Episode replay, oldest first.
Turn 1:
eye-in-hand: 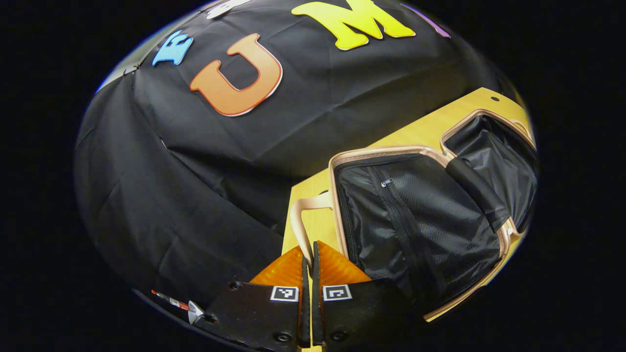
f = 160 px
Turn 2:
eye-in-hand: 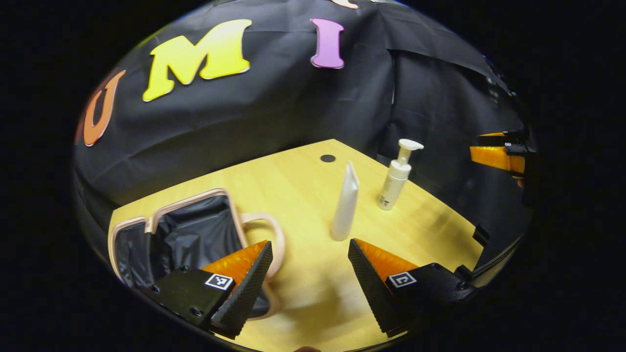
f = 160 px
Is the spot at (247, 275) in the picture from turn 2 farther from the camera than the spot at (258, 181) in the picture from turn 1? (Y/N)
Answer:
N.
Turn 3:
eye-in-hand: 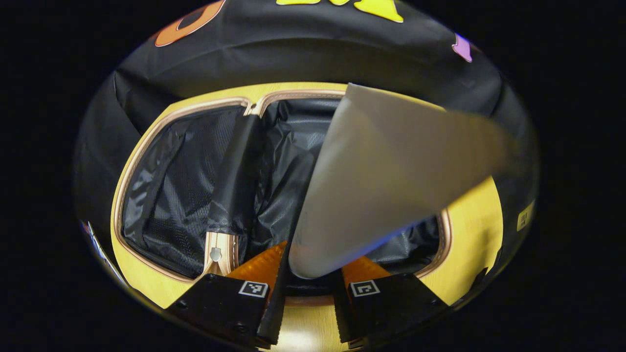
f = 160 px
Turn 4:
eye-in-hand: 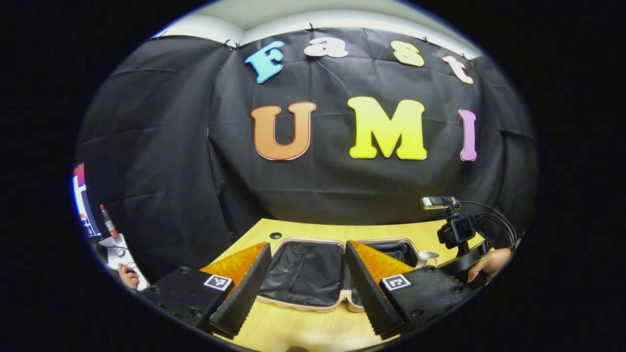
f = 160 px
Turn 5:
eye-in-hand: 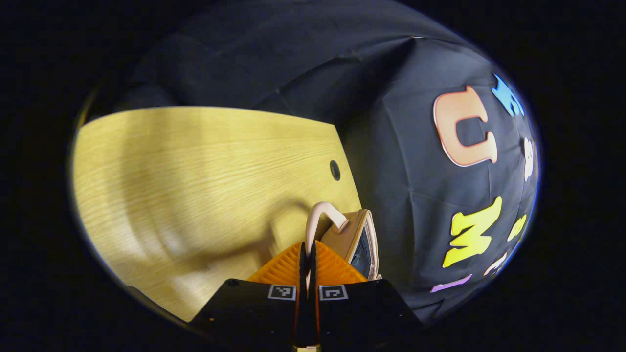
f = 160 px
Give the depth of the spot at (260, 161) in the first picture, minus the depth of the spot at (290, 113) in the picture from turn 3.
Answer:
282 mm.
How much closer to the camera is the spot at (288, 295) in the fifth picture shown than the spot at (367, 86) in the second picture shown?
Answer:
518 mm.
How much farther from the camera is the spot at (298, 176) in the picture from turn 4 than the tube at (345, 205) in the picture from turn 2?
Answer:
449 mm.
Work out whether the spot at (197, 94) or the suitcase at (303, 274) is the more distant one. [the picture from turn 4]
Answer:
The spot at (197, 94).
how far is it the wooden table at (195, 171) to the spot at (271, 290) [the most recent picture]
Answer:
125 mm.
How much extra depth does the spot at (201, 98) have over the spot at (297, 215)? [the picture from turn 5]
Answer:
185 mm.
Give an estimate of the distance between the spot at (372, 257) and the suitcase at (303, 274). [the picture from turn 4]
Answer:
339 mm.
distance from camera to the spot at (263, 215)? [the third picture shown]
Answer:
164 mm.
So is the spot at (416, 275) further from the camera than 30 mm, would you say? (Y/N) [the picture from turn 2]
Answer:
Y.
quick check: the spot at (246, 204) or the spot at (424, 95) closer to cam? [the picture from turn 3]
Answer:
The spot at (246, 204).
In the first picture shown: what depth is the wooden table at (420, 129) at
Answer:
387 mm.
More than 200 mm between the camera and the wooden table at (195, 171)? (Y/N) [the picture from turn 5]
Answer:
N.
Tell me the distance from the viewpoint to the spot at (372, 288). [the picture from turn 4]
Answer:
64 mm.
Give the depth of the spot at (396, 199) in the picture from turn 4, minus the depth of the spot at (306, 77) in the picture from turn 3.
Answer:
223 mm.
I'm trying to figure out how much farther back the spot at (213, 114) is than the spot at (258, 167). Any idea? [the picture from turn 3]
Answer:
29 mm.
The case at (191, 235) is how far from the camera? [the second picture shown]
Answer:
231 mm.
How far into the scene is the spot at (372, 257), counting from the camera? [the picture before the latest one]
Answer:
108 mm.
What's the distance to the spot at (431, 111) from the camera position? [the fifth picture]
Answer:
336 mm.
